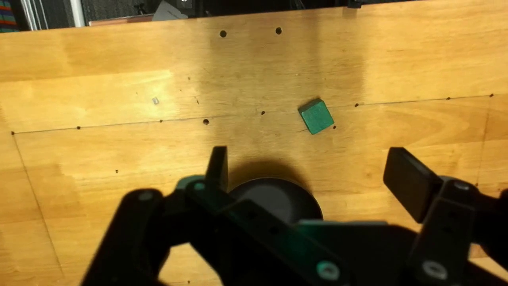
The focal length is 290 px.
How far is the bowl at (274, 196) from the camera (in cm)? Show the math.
Actual size ~ 14.0 cm
Edge pixels: (246, 182), (322, 217)
Size in the image = sqrt((322 - 246)**2 + (217 - 182)**2) = 84 px
Depth = focal length * actual size / size in the image = 290 * 14.0 / 84 = 48.3 cm
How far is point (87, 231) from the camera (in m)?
0.510
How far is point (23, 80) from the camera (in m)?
0.444
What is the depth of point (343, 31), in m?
0.433
